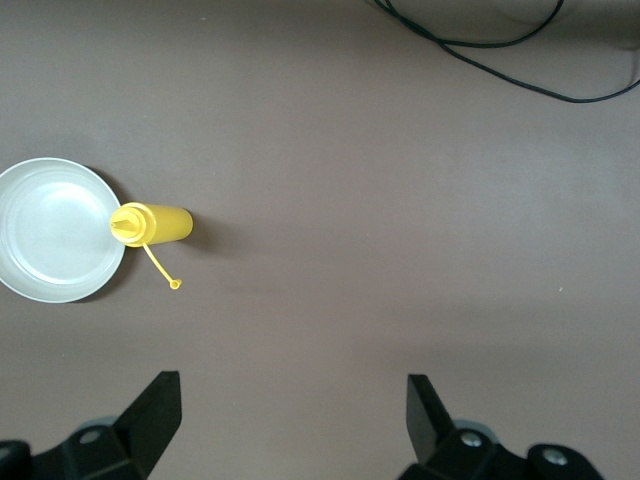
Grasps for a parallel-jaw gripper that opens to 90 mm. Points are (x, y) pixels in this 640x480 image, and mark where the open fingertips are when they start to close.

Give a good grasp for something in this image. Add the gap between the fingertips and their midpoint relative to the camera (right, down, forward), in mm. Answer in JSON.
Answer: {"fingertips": [[107, 212], [167, 245]], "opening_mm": 74, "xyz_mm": [-202, -14, 421]}

